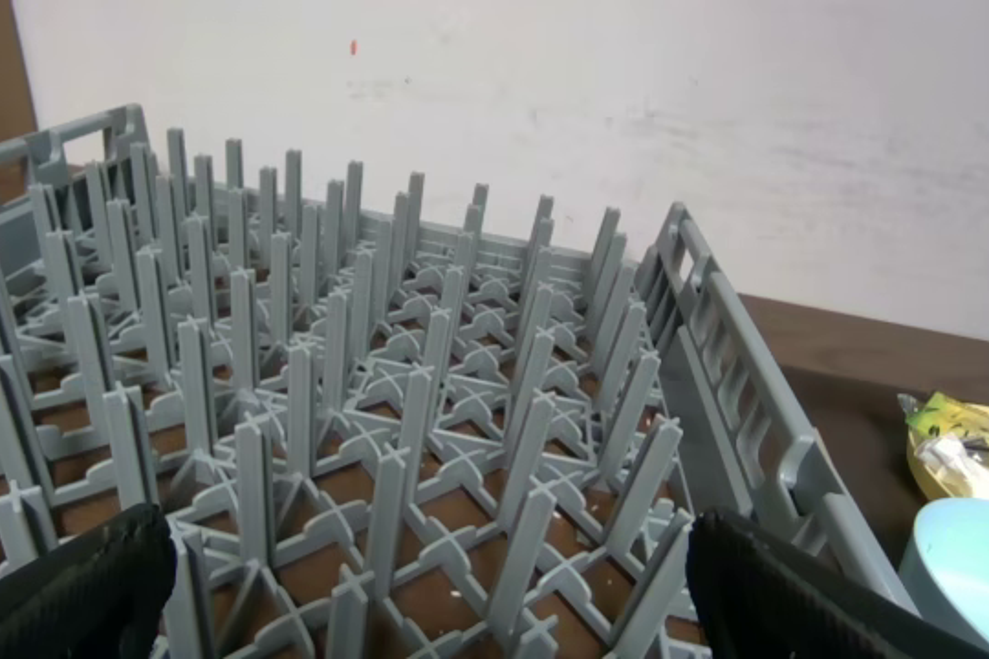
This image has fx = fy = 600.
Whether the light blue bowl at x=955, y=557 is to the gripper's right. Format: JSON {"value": true}
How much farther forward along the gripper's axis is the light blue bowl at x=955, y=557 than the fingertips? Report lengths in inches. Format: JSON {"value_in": 5.3}
